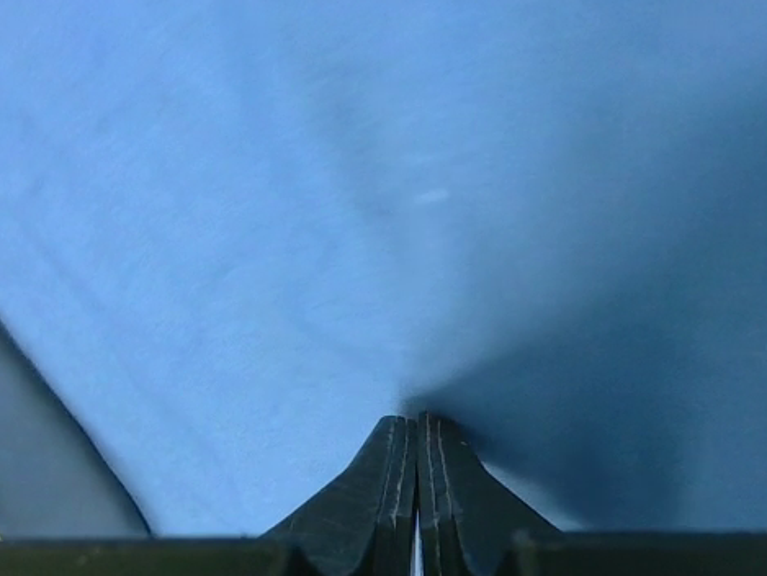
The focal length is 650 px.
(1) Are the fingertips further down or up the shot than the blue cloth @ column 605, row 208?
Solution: down
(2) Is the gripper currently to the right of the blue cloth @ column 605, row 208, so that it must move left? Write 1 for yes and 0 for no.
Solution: 0
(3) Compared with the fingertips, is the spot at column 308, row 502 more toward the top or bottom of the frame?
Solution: bottom
